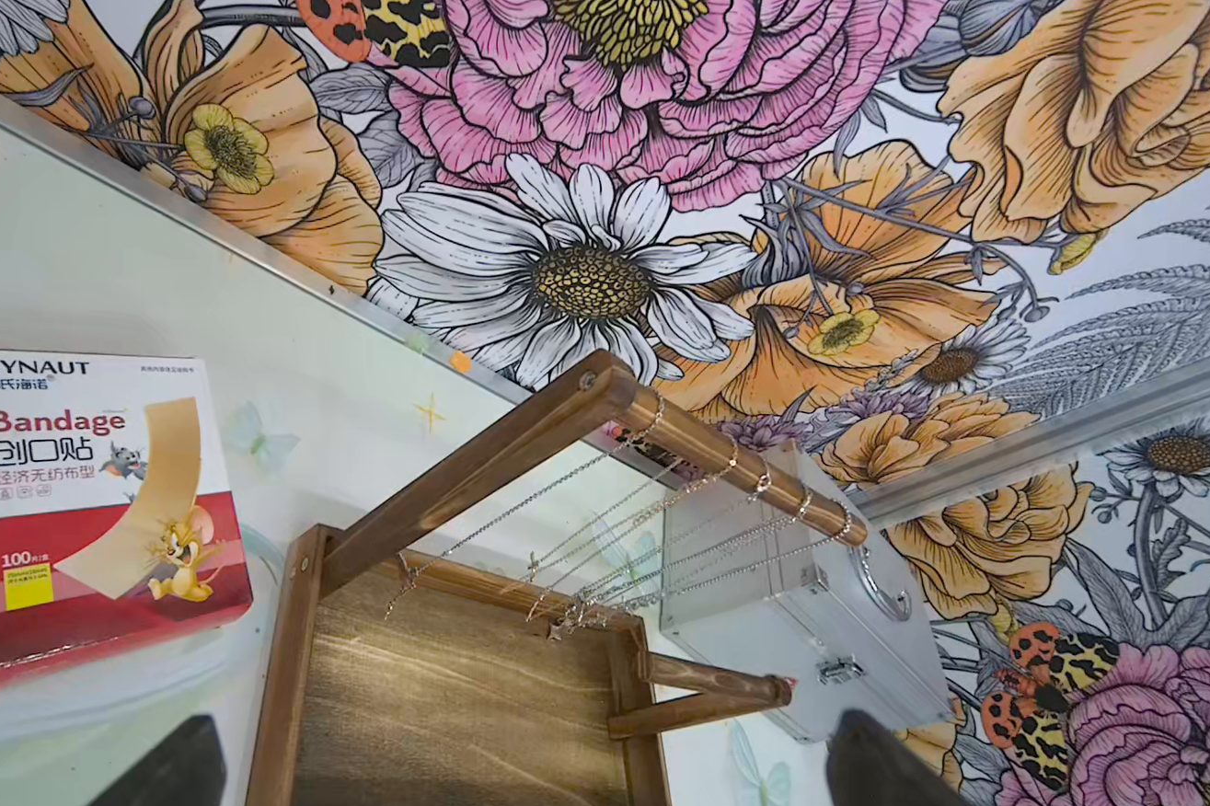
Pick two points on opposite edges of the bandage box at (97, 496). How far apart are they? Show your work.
Physical size ≈ 13.3 cm
Endpoints: (87, 354), (109, 654)
Size in pixels = √((109 - 87)² + (654 - 354)²) = 301 px
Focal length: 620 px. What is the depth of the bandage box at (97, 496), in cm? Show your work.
Distance = focal length × physical size / size in pixels = 620 × 13.3 / 301 = 27.4 cm
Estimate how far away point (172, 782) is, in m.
0.08
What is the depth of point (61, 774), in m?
0.27
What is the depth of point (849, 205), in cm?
48.3
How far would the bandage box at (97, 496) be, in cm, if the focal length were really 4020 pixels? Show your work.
Distance = focal length × physical size / size in pixels = 4020 × 13.3 / 301 = 177.6 cm
